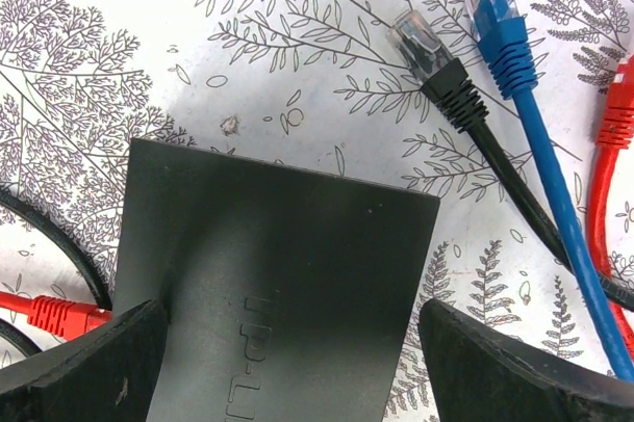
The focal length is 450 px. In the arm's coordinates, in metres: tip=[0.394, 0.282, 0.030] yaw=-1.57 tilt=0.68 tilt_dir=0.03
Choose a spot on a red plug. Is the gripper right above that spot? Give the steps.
Red plug: pixel (629, 94)
Going straight down, the gripper lands at: (292, 308)
Error right in the picture ≈ 0.110 m
Error up in the picture ≈ 0.070 m
Picture right, in the arm's axes = (cos(yaw), sin(yaw)) = (cos(-1.57), sin(-1.57)) = (0.001, -1.000)
Picture up, in the arm's axes = (-sin(yaw), cos(yaw)) = (1.000, 0.001)
Move = error right × picture right + error up × picture up = 0.110 × (0.001, -1.000) + 0.070 × (1.000, 0.001) = (0.070, -0.110) m
Target = tip + move = (0.394, 0.282) + (0.070, -0.110) = (0.464, 0.172) m
Distance to move = √(0.070² + (-0.110)²) = 0.130 m
Lined up (within 0.02 m)? 0.130 ≥ 0.02, so no
